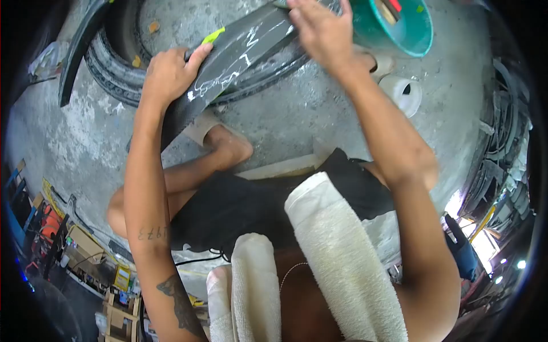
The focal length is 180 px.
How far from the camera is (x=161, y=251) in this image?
0.203 m

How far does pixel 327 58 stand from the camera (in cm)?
22.8

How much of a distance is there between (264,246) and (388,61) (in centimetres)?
67.5

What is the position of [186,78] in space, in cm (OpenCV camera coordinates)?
(-13.4, -14.0, 22.0)

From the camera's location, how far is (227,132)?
523 mm

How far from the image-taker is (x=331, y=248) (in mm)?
179

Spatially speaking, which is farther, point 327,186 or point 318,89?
point 318,89

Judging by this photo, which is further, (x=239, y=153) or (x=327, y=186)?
(x=239, y=153)

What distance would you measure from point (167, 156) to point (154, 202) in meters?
0.459

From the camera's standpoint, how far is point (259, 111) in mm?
579

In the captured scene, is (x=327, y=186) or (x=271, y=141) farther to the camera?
(x=271, y=141)

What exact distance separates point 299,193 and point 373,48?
19.80 inches

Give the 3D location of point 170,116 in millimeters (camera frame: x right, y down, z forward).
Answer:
(-178, -90, 258)

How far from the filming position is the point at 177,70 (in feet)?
0.660

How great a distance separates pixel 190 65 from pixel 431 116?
3.926 ft

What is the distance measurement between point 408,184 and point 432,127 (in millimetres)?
983

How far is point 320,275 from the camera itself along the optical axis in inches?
6.15

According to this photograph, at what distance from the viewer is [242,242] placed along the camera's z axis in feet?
0.778

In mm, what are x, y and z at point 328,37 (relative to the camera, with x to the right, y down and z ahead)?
(82, -194, 197)

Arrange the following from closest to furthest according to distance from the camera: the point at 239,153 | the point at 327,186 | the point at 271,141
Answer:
the point at 327,186
the point at 239,153
the point at 271,141

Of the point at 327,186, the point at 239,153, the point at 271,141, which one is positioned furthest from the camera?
the point at 271,141

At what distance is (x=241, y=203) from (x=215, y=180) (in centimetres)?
9.7

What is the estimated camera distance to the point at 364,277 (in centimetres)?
14.5
